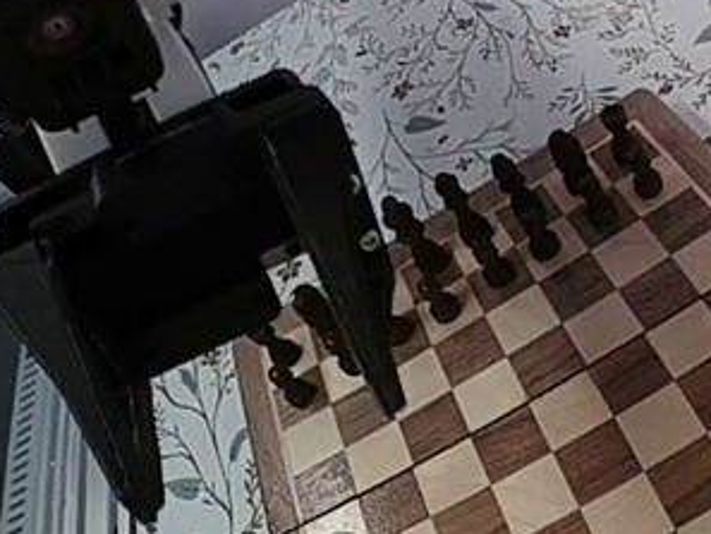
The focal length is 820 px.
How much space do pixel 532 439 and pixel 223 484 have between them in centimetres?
19.5

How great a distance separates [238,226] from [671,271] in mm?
217

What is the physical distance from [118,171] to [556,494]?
222 millimetres

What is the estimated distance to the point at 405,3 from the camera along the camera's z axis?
67.0 centimetres

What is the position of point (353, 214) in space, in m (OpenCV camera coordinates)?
(-0.001, -0.013, 0.201)

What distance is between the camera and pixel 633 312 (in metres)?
0.360

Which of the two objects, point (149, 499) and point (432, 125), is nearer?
point (149, 499)

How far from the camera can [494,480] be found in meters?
0.346

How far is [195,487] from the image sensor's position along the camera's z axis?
0.466 metres

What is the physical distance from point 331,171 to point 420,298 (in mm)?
235

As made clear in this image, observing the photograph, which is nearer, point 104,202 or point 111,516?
point 104,202

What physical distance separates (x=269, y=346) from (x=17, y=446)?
0.267 m

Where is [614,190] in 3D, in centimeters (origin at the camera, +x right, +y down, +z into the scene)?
(13.4, -4.0, 40.8)

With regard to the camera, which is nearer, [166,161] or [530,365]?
[166,161]

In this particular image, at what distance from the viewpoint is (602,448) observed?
0.329 metres

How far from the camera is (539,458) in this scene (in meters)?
0.341

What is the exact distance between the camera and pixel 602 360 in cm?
35.4

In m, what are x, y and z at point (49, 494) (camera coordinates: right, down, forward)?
(-0.212, 0.158, 0.526)

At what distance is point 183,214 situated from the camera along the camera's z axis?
0.225 meters

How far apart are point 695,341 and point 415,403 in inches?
5.37

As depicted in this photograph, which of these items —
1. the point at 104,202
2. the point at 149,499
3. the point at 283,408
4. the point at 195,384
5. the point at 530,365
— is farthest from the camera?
the point at 195,384

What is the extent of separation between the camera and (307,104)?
21.6 centimetres

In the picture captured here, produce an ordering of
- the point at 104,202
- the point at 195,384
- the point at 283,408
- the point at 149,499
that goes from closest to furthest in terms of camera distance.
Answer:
1. the point at 149,499
2. the point at 104,202
3. the point at 283,408
4. the point at 195,384
